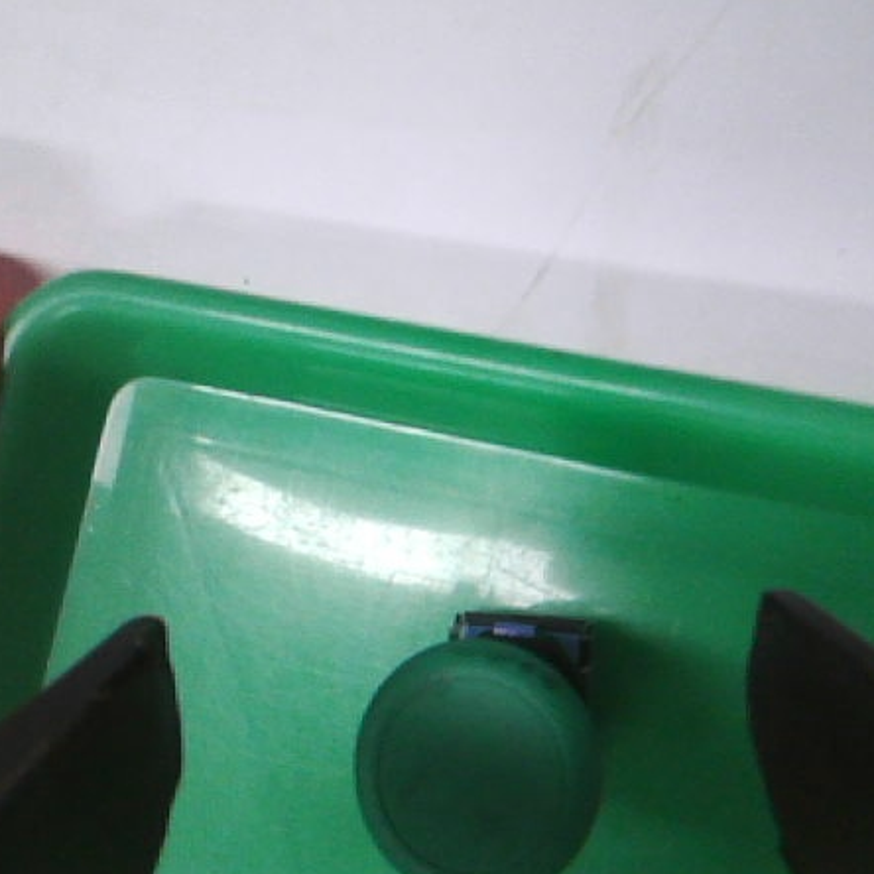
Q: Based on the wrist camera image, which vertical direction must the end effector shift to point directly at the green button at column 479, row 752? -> down
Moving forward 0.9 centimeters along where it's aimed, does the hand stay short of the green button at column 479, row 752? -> yes
